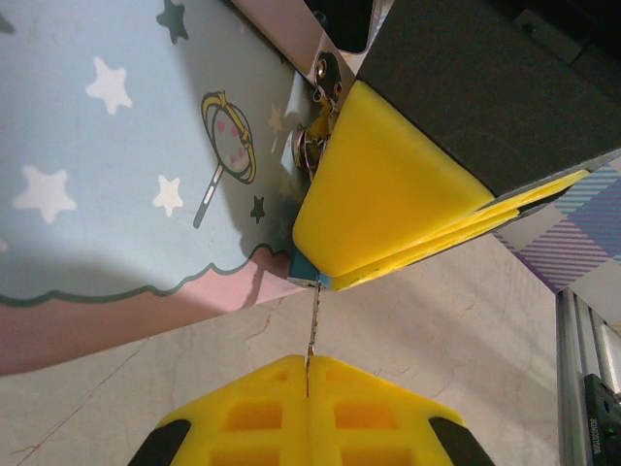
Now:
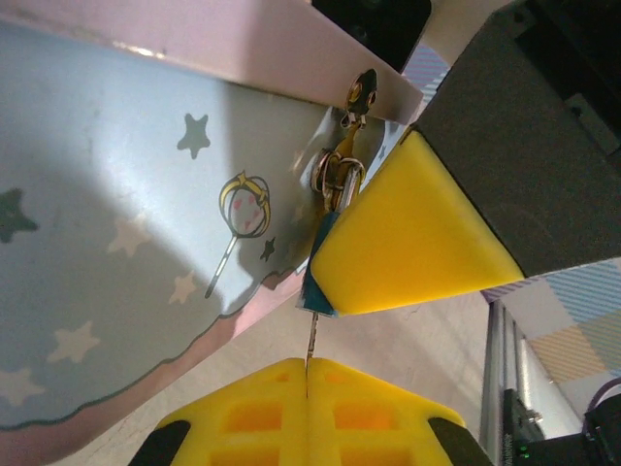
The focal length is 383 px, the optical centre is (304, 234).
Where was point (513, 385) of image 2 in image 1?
[595, 371]
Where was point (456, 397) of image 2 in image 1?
[526, 384]
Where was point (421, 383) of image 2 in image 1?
[485, 373]
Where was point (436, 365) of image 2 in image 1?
[499, 356]
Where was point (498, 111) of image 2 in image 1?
moved
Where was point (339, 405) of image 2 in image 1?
on the gripper
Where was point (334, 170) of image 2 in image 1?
moved
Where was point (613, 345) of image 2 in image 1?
out of view
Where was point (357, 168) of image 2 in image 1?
moved
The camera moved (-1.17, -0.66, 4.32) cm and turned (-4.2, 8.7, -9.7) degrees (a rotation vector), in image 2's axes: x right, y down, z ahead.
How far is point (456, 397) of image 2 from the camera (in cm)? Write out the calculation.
Same point in image 1: (526, 384)
Lens distortion: small
With the camera's turn undone = (526, 384) rotated by (4.2, -8.7, 9.7) degrees = (427, 371)
Shift in x = 427 - 456 = -29 px
Pixels from centre = 427 - 304 = 123 px
Depth = (focal length × move right - pixels from centre × move ahead) / shift = (383 × (-1.17) - 123 × 4.32) / (-29) = (-448.11 - 531.36) / (-29) = -979.47 / (-29) = 33.8 cm
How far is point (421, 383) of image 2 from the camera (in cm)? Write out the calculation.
Same point in image 1: (485, 373)
Lens distortion: small
With the camera's turn undone = (485, 373) rotated by (4.2, -8.7, 9.7) degrees = (394, 357)
Shift in x = 394 - 421 = -27 px
Pixels from centre = 394 - 304 = 90 px
Depth = (focal length × move right - pixels from centre × move ahead) / shift = (383 × (-1.17) - 90 × 4.32) / (-27) = (-448.11 - 388.8) / (-27) = -836.91 / (-27) = 31.0 cm
